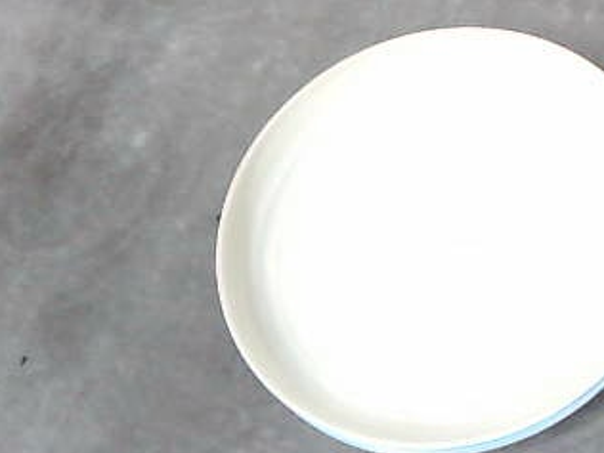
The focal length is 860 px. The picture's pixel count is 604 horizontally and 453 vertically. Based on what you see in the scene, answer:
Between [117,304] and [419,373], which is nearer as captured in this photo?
[419,373]

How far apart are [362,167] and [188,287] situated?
10.7 cm

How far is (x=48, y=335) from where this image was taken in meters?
0.464

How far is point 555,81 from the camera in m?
0.399

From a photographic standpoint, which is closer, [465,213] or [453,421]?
[453,421]

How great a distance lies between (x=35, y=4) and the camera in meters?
0.600

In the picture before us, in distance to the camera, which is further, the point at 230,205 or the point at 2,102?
the point at 2,102

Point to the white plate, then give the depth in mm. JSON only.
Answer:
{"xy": [444, 237], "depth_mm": 399}

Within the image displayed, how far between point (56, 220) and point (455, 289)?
233 millimetres

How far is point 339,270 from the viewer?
0.409m

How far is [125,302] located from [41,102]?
0.524ft

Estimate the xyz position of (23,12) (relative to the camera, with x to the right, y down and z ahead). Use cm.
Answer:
(-17.4, -13.5, 60.1)

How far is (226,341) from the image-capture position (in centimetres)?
42.4

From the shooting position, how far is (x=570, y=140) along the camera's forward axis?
15.43 inches

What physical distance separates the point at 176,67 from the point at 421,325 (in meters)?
0.231

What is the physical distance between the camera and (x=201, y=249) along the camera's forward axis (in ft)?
1.491

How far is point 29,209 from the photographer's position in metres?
0.511

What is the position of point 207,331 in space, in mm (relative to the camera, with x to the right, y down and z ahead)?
(-46, 52, 430)
